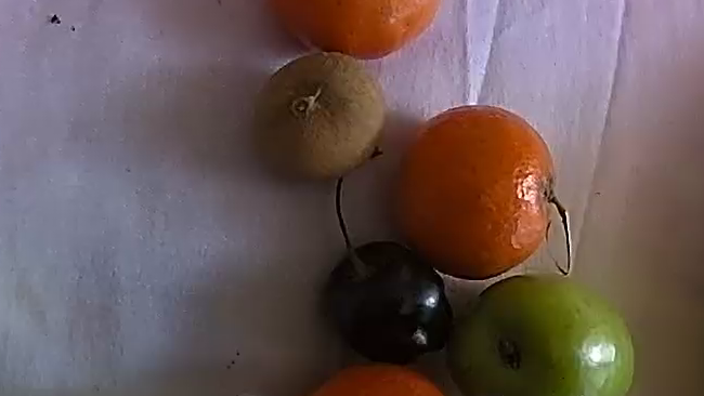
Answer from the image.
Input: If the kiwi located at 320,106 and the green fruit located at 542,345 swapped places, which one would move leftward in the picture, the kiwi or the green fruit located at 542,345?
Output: The green fruit.
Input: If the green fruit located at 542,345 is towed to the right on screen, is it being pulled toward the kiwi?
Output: No.
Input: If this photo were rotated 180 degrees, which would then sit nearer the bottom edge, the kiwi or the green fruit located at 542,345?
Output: The kiwi.
